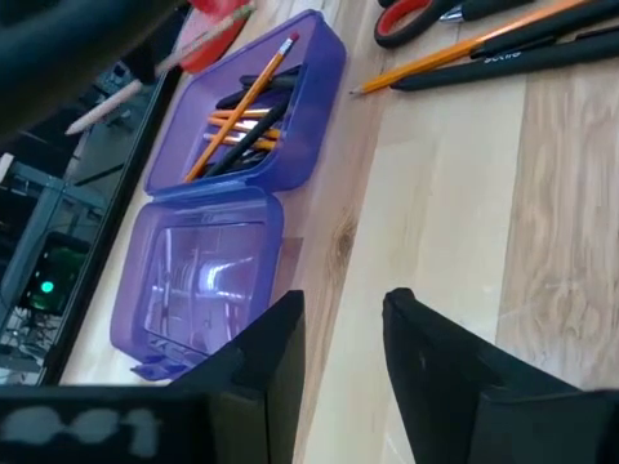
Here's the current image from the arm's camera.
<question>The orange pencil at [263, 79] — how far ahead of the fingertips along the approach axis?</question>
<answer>267 mm</answer>
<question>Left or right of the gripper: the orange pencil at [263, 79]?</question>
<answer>left</answer>
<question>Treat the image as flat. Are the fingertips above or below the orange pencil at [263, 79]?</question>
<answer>below</answer>
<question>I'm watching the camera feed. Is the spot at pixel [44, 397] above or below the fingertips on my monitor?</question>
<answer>below</answer>
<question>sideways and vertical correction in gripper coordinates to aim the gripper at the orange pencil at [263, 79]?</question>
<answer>48 mm left, 60 mm up</answer>
